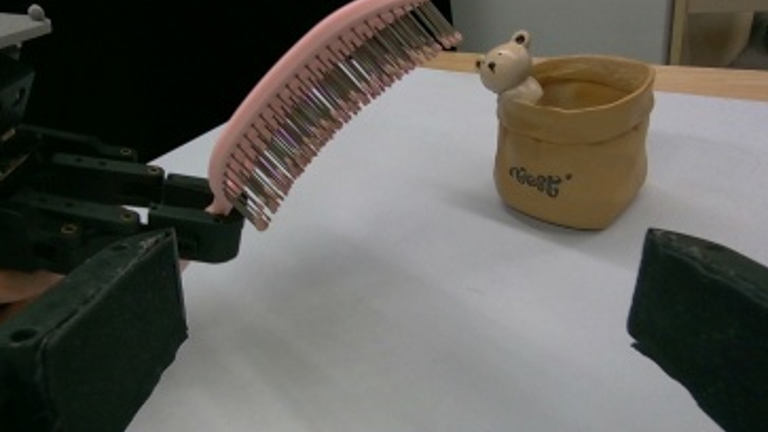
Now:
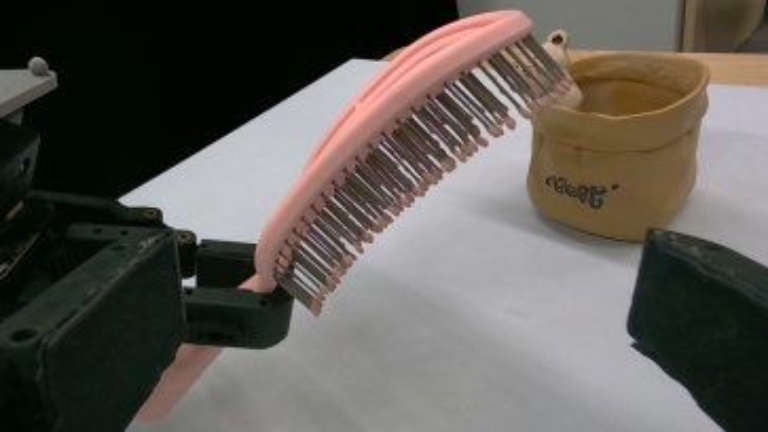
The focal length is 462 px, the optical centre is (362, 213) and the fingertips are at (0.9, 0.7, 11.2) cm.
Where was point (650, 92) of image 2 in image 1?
[607, 93]
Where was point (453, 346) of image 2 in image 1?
[414, 316]
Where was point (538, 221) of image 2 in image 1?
[503, 210]
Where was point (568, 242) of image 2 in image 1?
[528, 229]
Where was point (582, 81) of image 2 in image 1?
[546, 81]
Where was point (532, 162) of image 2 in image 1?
[497, 154]
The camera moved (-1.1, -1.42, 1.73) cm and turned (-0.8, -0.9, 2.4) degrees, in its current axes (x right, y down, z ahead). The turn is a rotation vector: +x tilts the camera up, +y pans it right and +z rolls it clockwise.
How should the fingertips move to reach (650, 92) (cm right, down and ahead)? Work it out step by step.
In image 1: (607, 93)
Lens distortion: small
Corrected for the turn = (607, 93) rotated by (0.8, 0.9, -2.4) degrees = (612, 75)
Parallax in x = 612 - 650 = -38 px
Pixels from centre = 612 - 362 = 250 px
Depth = (focal length × move right - pixels from centre × move ahead) / parallax = (462 × (-1.1) - 250 × 1.73) / (-38) = (-508.2 - 432.5) / (-38) = -940.7 / (-38) = 24.8 cm
Right of the camera ≈ 15.7 cm
Down from the camera ≈ -6.6 cm
From the fingertips = (right, down, depth) - fingertips = (15.7, -6.6, 24.8) - (0.9, 0.7, 11.2) = (14.8, -7.3, 13.6) cm
Would the fingertips close on that exact spot? no
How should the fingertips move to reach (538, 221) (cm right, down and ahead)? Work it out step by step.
In image 1: (503, 210)
Lens distortion: small
Corrected for the turn = (503, 210) rotated by (0.8, 0.9, -2.4) degrees = (511, 197)
Parallax in x = 511 - 538 = -27 px
Pixels from centre = 511 - 362 = 149 px
Depth = (focal length × move right - pixels from centre × move ahead) / parallax = (462 × (-1.1) - 149 × 1.73) / (-27) = (-508.2 - 257.77) / (-27) = -765.97 / (-27) = 28.4 cm
Right of the camera = (x - centre x) × depth / focal length = (538 - 362) × 28.4 / 462 = 10.8 cm
Down from the camera = (y - centre y) × depth / focal length = (221 - 213) × 28.4 / 462 = 0.5 cm
From the fingertips = (right, down, depth) - fingertips = (10.8, 0.5, 28.4) - (0.9, 0.7, 11.2) = (9.9, -0.2, 17.2) cm
Would the fingertips close on that exact spot? no
